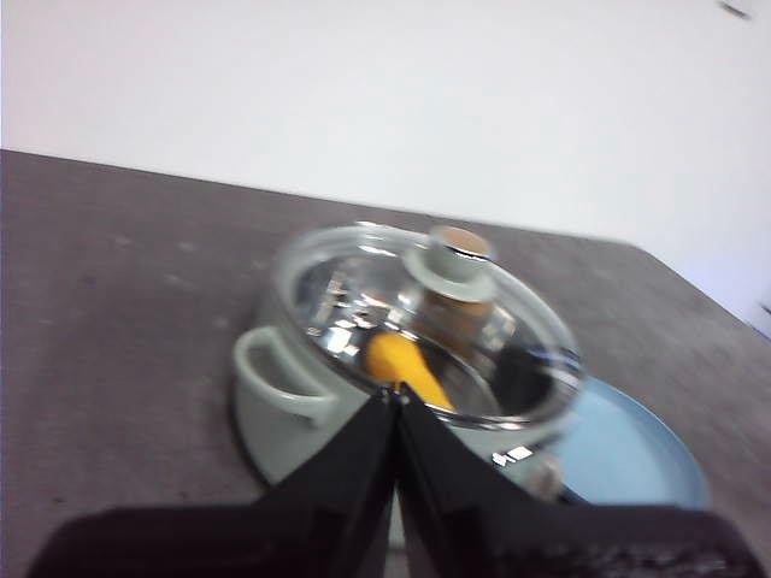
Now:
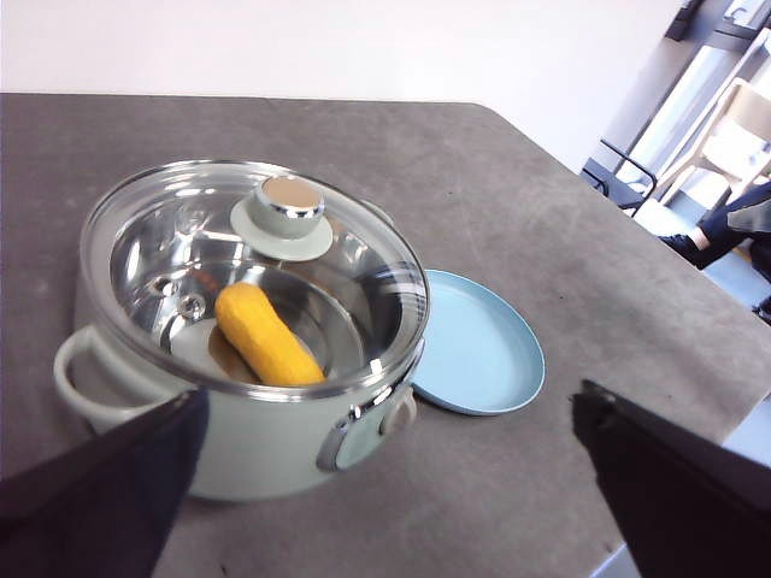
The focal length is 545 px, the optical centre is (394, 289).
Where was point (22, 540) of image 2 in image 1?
on the gripper
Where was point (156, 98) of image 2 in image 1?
[338, 201]
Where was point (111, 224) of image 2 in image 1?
[301, 256]
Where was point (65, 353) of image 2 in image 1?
[247, 343]
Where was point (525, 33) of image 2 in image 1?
[685, 182]
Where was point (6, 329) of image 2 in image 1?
[189, 347]
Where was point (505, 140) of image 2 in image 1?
[659, 277]
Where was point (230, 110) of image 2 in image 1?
[397, 218]
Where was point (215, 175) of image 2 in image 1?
[389, 237]
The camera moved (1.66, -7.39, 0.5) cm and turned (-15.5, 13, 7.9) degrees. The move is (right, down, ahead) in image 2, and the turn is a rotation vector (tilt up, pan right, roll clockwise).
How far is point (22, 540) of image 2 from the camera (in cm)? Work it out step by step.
Match in image 1: it moves with the camera, so can't triangulate
Depth: about 7.3 cm
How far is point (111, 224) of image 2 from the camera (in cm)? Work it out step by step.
Match in image 1: (301, 256)
Lens distortion: small
Corrected for the turn = (301, 256) rotated by (15.5, -13, -7.9) degrees = (141, 118)
Disparity in y = 118 - 224 = -106 px
Pixels from centre = 118 - 289 = -171 px
Depth = (focal length * move down - pixels from centre * move ahead) / disparity = (545 * (-7.39) - (-171) * 0.5) / (-106) = (-4027.55 - (-85.5)) / (-106) = -3942.05 / (-106) = 37.2 cm
